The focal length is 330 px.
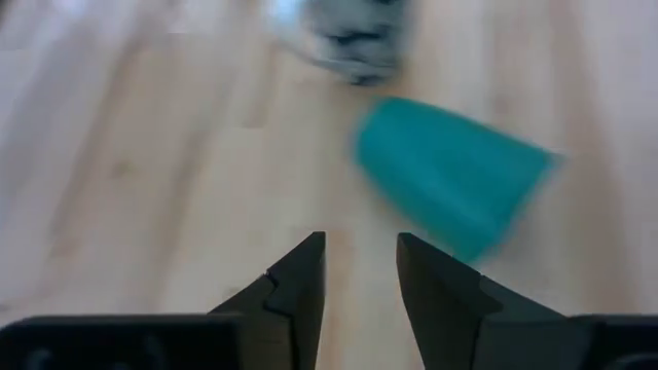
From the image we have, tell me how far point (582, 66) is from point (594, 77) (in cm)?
1.3

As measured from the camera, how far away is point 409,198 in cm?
18.5

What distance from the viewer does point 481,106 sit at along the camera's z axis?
25.4 cm

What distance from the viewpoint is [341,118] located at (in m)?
0.272

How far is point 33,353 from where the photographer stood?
0.036 metres

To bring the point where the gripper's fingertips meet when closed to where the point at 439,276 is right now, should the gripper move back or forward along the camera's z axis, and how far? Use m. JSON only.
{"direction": "back", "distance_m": 0.036}

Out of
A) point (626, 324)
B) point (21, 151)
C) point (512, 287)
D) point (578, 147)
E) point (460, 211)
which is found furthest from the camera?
point (21, 151)

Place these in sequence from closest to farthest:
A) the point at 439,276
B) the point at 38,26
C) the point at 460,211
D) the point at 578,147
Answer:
the point at 439,276
the point at 460,211
the point at 578,147
the point at 38,26

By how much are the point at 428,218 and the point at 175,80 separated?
10.93 inches

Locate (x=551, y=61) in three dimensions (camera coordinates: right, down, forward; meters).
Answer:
(0.171, -0.099, 0.256)

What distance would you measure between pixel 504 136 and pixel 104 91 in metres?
0.367

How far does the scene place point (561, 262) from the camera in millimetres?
206

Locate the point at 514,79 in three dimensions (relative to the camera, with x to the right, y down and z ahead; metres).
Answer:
(0.142, -0.084, 0.256)

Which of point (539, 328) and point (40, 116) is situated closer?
point (539, 328)

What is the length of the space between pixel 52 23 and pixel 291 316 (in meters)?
0.515

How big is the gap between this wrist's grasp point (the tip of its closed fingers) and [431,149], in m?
0.090

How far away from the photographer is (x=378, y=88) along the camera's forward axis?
0.276m

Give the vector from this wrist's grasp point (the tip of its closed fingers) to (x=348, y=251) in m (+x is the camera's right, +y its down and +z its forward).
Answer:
(0.001, 0.025, 0.123)

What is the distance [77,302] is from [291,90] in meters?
0.241

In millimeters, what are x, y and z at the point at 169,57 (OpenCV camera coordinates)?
(-166, -133, 336)

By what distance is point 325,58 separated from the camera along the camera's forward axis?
0.770 feet

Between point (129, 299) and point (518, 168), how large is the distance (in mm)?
275

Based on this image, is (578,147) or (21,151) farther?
(21,151)

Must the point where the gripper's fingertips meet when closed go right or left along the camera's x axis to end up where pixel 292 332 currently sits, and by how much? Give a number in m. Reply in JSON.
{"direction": "left", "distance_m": 0.017}

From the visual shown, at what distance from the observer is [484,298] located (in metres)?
0.063

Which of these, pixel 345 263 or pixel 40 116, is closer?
pixel 345 263

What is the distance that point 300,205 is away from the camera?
252 mm
